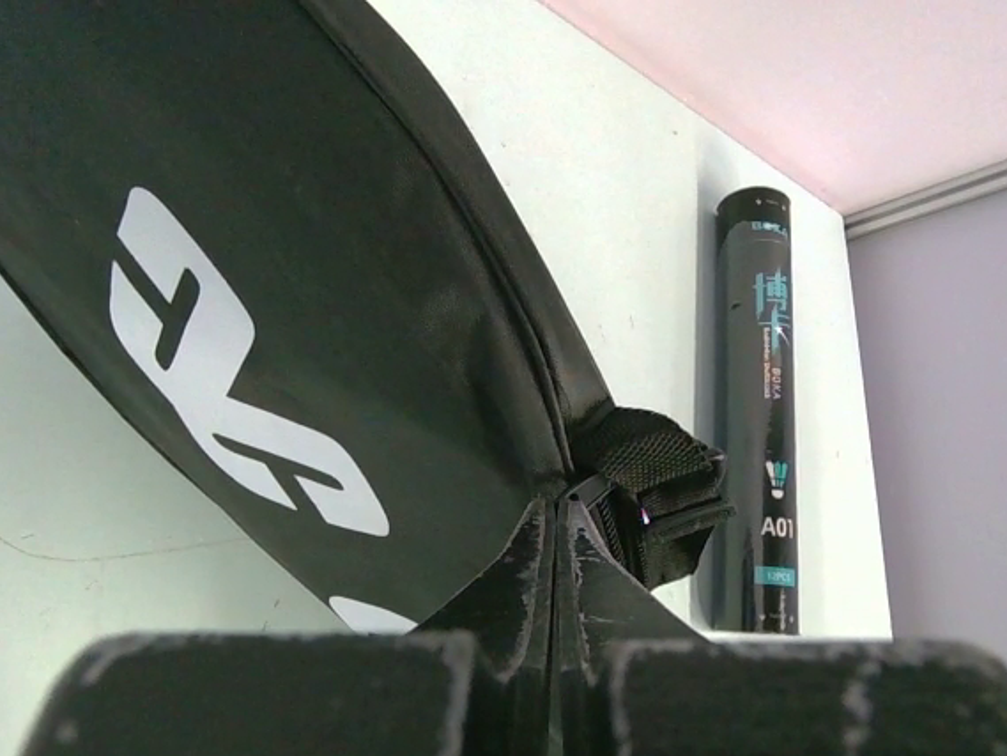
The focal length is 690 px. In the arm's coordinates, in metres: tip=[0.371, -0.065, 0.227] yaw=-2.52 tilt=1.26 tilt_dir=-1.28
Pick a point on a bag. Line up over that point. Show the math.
Bag: pixel (253, 222)
Spot straight below the gripper: (433, 529)
Offset right in the image ≈ -0.058 m
Offset up in the image ≈ 0.060 m
Image right, in the arm's axes = (cos(yaw), sin(yaw)) = (cos(-2.52), sin(-2.52)) = (-0.813, -0.582)
Image up, in the arm's axes = (-sin(yaw), cos(yaw)) = (0.582, -0.813)
Move = offset right × image right + offset up × image up = -0.058 × (-0.813, -0.582) + 0.060 × (0.582, -0.813) = (0.082, -0.015) m
Goal = tip + move = (0.371, -0.065) + (0.082, -0.015) = (0.453, -0.080) m
Length of the move = √(0.082² + (-0.015)²) = 0.083 m
Already lined up (within 0.02 m)? 0.083 ≥ 0.02, so no
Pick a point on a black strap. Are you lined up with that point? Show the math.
Black strap: pixel (662, 509)
Spot straight below the gripper: (433, 529)
Offset right in the image ≈ 0.019 m
Offset up in the image ≈ 0.000 m
Image right, in the arm's axes = (cos(yaw), sin(yaw)) = (cos(-2.52), sin(-2.52)) = (-0.813, -0.582)
Image up, in the arm's axes = (-sin(yaw), cos(yaw)) = (0.582, -0.813)
Move = offset right × image right + offset up × image up = 0.019 × (-0.813, -0.582) + 0.000 × (0.582, -0.813) = (-0.015, -0.011) m
Goal = tip + move = (0.371, -0.065) + (-0.015, -0.011) = (0.356, -0.076) m
Length of the move = √((-0.015)² + (-0.011)²) = 0.019 m
Lined up (within 0.02 m)? 0.019 < 0.02, so yes
